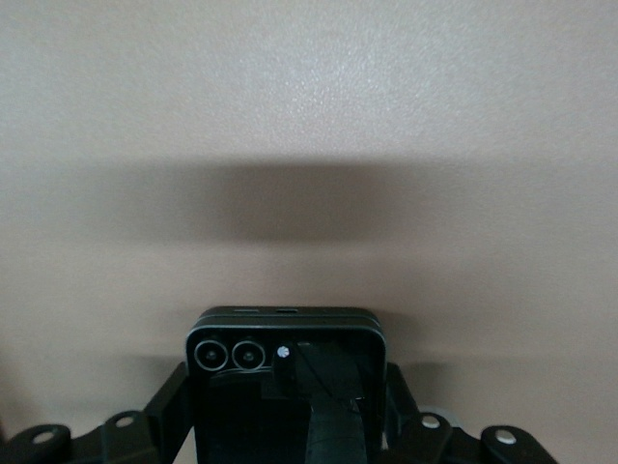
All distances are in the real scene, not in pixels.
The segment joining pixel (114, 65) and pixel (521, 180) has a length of 14 centimetres.
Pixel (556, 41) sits 11 centimetres from the camera.
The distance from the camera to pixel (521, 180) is 13 centimetres.
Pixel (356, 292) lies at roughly 14 centimetres from the camera.
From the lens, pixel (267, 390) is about 14 centimetres away.
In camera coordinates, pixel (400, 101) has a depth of 12 centimetres.
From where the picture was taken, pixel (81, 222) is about 14 centimetres away.
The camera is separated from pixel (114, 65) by 12 centimetres.
